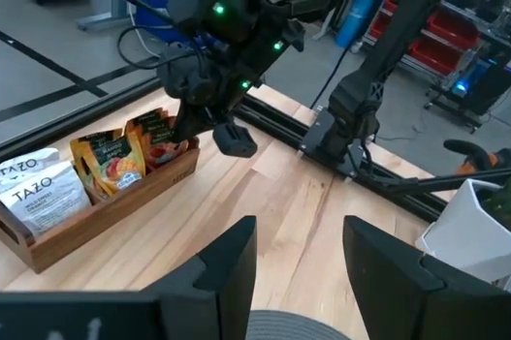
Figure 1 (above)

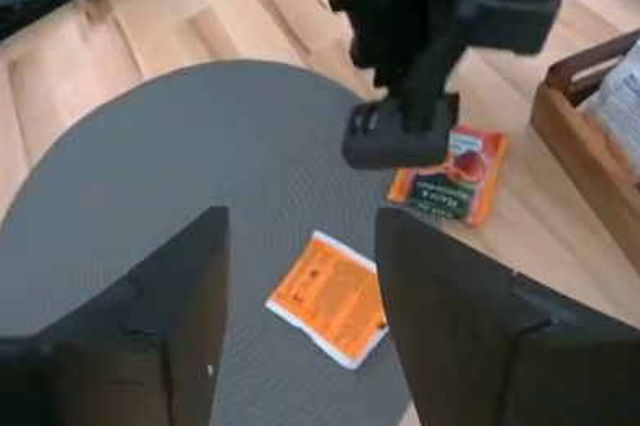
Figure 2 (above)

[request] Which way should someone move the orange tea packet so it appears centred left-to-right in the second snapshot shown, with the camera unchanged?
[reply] left
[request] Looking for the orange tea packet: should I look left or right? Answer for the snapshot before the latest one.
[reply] left
